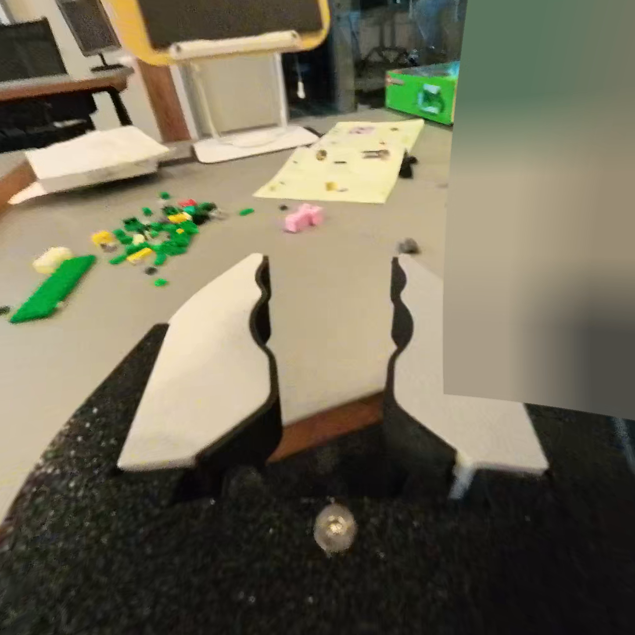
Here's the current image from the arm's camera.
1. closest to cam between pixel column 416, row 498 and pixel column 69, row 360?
Pixel column 416, row 498 sits closer.
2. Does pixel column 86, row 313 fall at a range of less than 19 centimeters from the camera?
no
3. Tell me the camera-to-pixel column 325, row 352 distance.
Close to 24.2 centimeters.
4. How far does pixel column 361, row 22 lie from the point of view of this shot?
Somewhere near 350.0 centimeters.
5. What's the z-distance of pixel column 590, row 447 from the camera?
Estimated at 6.5 centimeters.
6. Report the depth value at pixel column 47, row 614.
About 5.0 centimeters from the camera.
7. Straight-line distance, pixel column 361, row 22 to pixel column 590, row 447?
About 473.9 centimeters, straight-line.
